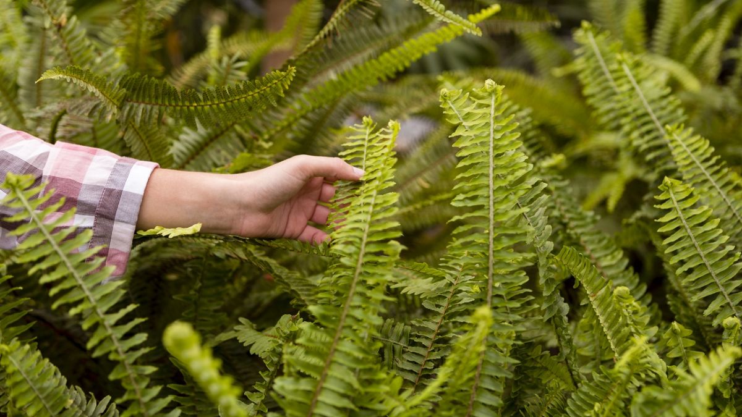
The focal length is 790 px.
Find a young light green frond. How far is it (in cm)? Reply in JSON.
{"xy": [488, 225], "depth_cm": 75.6}
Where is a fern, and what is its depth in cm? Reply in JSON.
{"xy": [348, 291], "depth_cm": 70.8}
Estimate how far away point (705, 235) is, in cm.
82.1
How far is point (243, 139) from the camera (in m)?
1.065
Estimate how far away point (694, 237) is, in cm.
82.4
